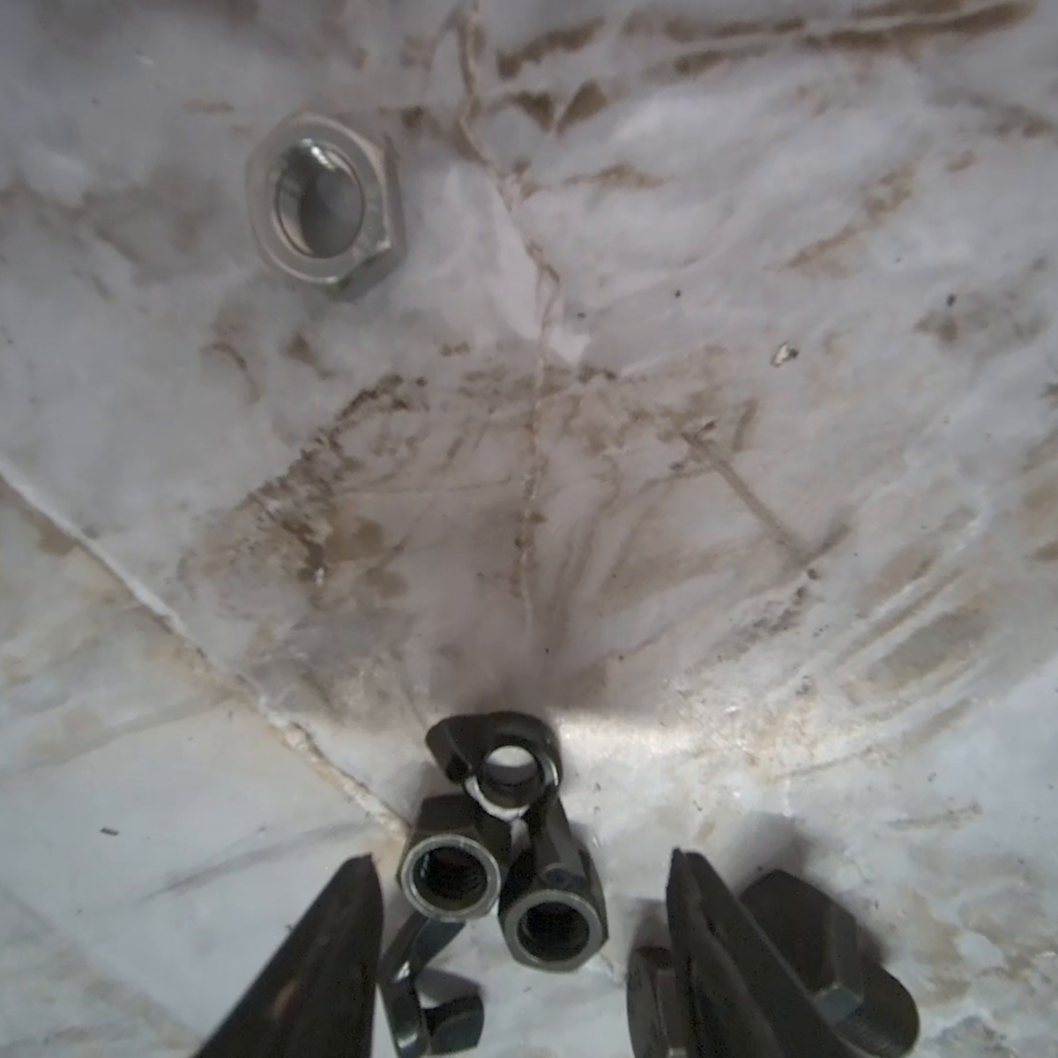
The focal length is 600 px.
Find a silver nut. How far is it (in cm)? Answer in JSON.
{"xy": [320, 174], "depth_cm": 9.3}
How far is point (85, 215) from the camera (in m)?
0.100
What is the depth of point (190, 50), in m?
0.093
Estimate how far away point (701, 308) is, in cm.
10.0
